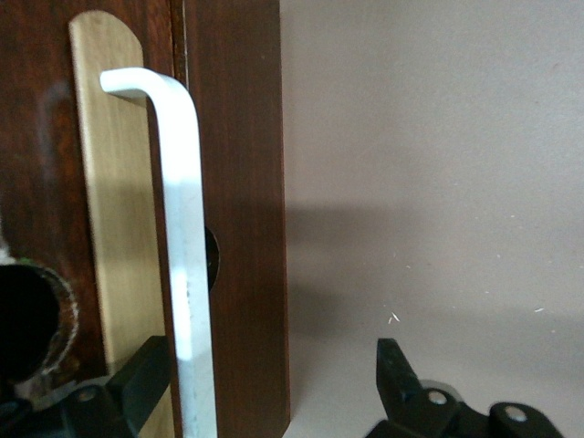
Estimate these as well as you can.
The off-center distance of the white U-shaped bar handle at 175,109 from the gripper centerline is 29 mm to the left.
The TCP, moving up or down in the tool frame to center on the white U-shaped bar handle at 175,109, needs to go 104 mm up.
